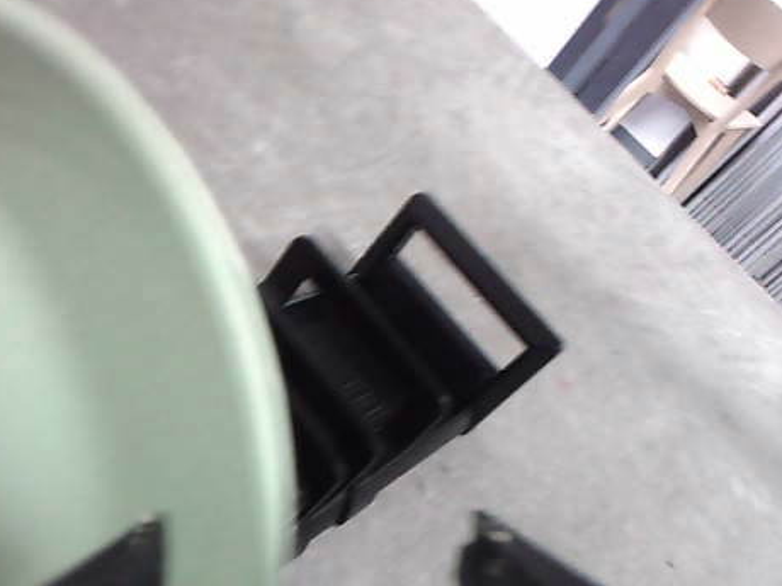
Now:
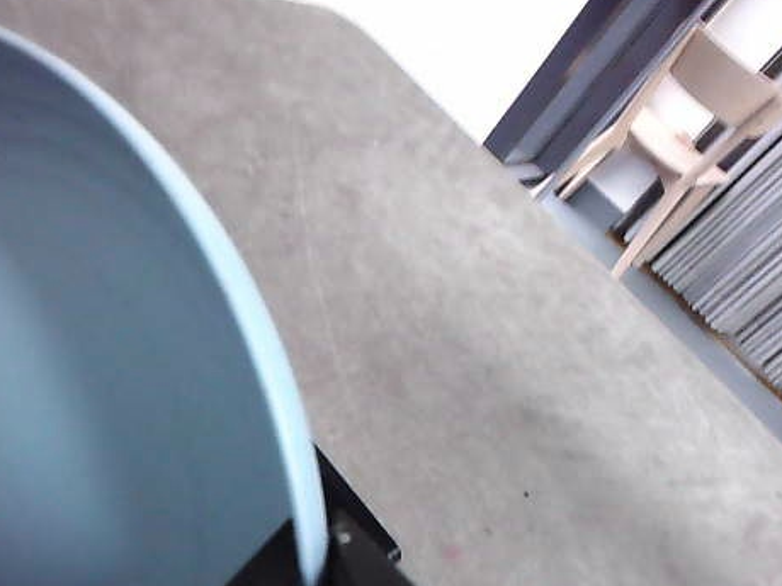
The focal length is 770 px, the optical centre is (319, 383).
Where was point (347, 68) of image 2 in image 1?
[442, 10]
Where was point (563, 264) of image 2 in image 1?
[629, 183]
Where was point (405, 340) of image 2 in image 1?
[515, 234]
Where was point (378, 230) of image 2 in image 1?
[484, 148]
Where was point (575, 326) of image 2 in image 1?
[642, 234]
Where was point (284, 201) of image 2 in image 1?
[414, 121]
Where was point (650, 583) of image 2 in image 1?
[709, 423]
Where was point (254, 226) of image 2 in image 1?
[395, 141]
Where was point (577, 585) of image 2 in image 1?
[655, 416]
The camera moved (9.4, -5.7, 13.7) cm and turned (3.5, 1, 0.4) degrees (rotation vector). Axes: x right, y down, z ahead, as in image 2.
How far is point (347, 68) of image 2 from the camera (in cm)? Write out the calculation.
Match in image 1: (442, 10)
Lens distortion: small
Without the rotation = (442, 10) rotated by (-3.5, -1, -0.4) degrees = (423, 67)
Disparity in x = 423 - 347 = 76 px
Pixels from centre = 423 - 319 = 104 px
Depth = (focal length * move right - pixels from centre * move ahead) / disparity = (770 * 9.4 - 104 * 13.7) / 76 = (7238 - 1424.8) / 76 = 5813.2 / 76 = 76.5 cm
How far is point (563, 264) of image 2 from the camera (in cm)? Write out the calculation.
Match in image 1: (629, 183)
Lens distortion: small
Without the rotation = (629, 183) rotated by (-3.5, -1, -0.4) degrees = (608, 232)
Disparity in x = 608 - 563 = 45 px
Pixels from centre = 608 - 319 = 289 px
Depth = (focal length * move right - pixels from centre * move ahead) / disparity = (770 * 9.4 - 289 * 13.7) / 45 = (7238 - 3959.3) / 45 = 3278.7 / 45 = 72.9 cm
